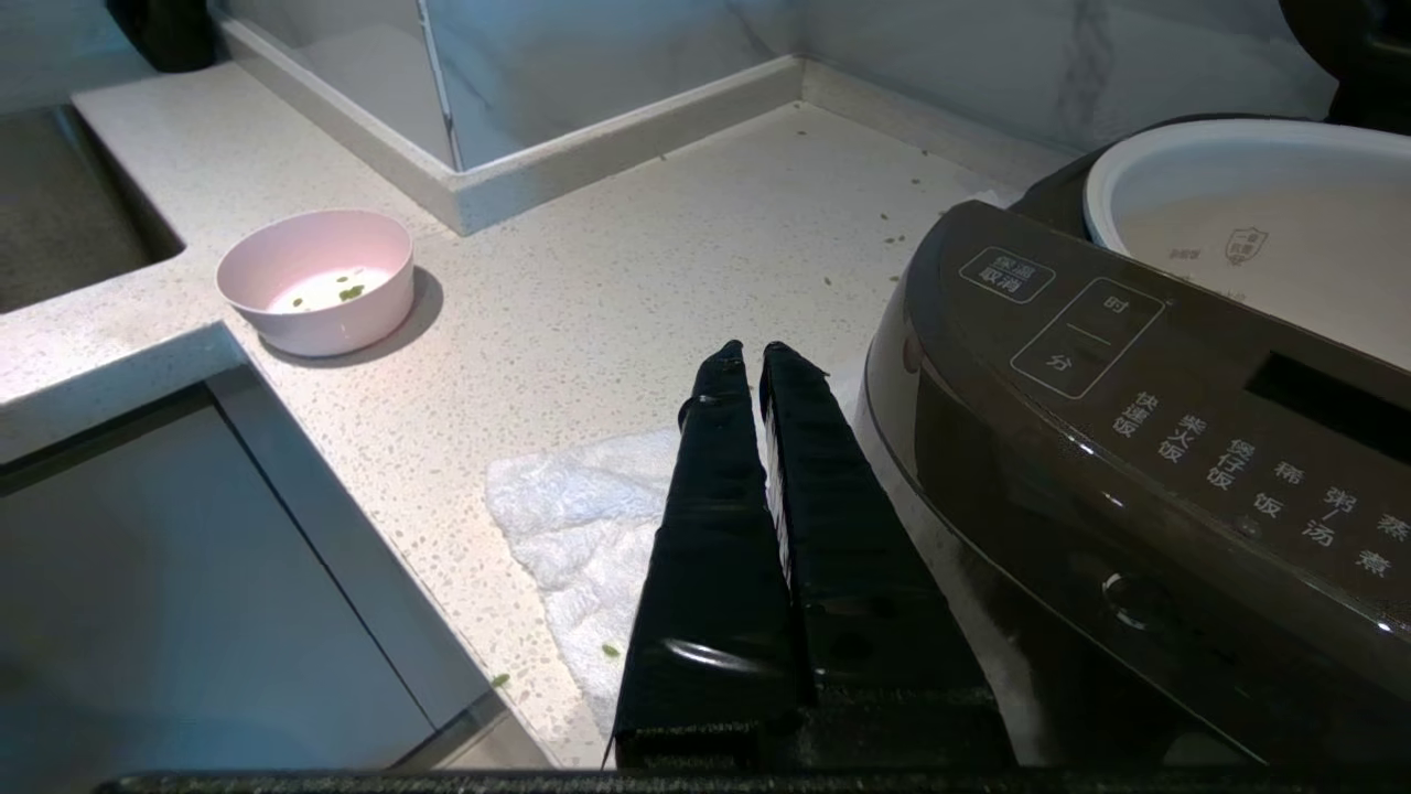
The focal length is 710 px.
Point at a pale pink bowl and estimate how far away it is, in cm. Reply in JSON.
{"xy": [316, 277], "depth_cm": 49.7}
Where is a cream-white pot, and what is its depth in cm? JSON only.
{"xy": [1246, 188], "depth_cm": 34.2}
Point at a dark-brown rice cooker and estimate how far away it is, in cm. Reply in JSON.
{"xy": [1158, 441], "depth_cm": 15.2}
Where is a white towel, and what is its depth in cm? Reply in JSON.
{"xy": [573, 518], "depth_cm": 35.1}
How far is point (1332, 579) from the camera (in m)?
0.129
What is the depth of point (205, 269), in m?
0.510
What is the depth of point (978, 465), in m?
0.173
